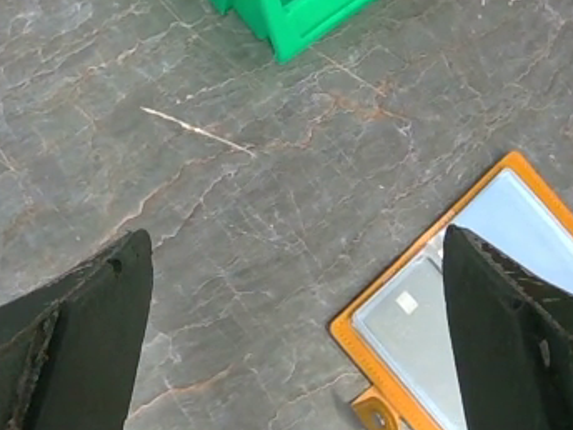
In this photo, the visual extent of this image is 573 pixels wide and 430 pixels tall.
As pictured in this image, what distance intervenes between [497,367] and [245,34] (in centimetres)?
31.1

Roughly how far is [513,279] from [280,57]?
0.26m

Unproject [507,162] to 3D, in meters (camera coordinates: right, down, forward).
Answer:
(0.133, -0.032, 0.389)

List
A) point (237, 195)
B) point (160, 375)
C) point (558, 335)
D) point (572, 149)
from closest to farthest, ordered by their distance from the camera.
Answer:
point (558, 335) → point (160, 375) → point (237, 195) → point (572, 149)

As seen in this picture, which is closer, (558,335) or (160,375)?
(558,335)

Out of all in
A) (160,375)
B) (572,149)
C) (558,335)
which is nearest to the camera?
(558,335)

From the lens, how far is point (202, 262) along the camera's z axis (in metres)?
0.35

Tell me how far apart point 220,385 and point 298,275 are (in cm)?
7.0

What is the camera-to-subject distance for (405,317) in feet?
1.18

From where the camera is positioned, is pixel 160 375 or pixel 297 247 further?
pixel 297 247

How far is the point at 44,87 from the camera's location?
14.11 inches

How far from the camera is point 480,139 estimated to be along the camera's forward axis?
398mm

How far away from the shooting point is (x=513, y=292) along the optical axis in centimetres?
10.6

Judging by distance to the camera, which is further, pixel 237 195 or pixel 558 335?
pixel 237 195

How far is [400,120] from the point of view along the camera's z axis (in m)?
0.39

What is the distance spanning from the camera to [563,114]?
41.2 cm

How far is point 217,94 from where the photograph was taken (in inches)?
14.75

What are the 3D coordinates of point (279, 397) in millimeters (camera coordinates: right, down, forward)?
(-4, 94, 347)

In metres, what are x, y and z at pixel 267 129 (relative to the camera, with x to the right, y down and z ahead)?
(-0.011, -0.050, 0.375)

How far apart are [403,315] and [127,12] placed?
0.23m

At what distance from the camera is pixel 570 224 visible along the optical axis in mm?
389

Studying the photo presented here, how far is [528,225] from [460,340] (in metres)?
0.27

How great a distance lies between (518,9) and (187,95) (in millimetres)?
229
